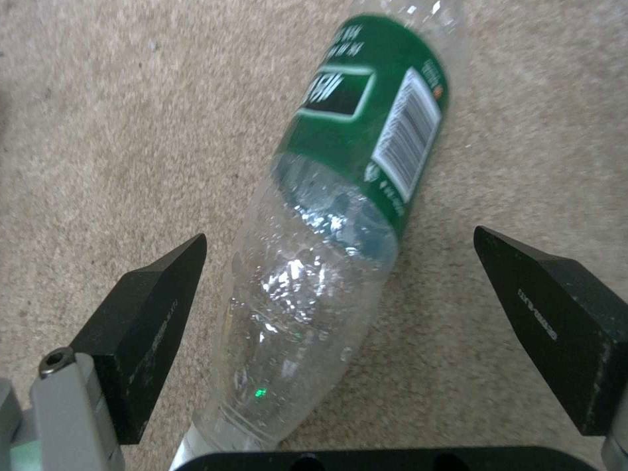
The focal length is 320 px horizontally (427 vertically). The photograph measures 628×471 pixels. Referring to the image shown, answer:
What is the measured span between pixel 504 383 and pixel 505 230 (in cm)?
5.6

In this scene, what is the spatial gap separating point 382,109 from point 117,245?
5.45 inches

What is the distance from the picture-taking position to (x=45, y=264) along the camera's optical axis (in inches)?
6.34

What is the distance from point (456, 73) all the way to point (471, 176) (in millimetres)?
53

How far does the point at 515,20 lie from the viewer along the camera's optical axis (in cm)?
20.2

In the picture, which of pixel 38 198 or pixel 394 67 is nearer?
pixel 394 67

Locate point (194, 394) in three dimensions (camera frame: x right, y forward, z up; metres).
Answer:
(-0.053, 0.143, -0.053)

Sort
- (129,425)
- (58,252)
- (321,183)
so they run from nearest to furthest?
(129,425) < (321,183) < (58,252)

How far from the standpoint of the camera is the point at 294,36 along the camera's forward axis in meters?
0.202

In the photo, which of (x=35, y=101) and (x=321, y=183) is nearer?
(x=321, y=183)

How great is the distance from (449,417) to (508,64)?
159mm

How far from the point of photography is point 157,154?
0.583 ft

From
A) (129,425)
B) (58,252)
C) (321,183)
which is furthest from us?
(58,252)

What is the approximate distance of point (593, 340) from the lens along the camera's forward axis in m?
0.072

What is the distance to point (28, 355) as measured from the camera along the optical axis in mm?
148

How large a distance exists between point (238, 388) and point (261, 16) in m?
0.173

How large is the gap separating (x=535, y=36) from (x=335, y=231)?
18.0cm

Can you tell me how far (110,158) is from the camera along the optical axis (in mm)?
178

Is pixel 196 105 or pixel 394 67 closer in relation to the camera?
pixel 394 67

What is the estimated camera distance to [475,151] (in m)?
0.176

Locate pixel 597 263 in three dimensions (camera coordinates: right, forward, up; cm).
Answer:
(14.0, 15.7, -1.0)

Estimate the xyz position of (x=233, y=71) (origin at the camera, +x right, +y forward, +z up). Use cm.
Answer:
(-4.9, 19.4, 7.4)

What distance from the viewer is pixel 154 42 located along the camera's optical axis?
20.2 centimetres
